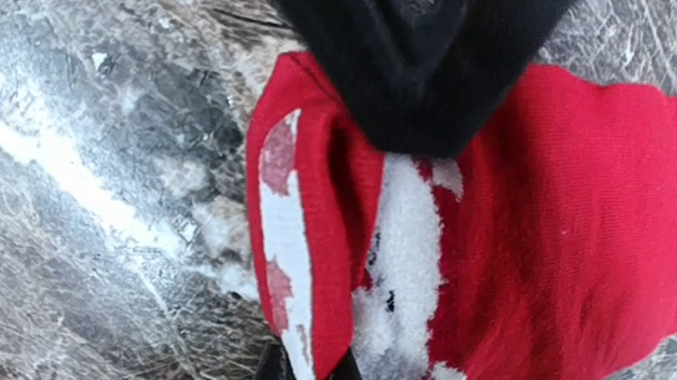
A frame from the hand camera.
Tell me which way, left or right, the TCP should go for the red fabric sock.
A) left B) right
-> B)
Given the gripper's current pointing direction, how far ahead of the fingertips is the red fabric sock? [millimetres] A rough figure will do.
-> 12 mm
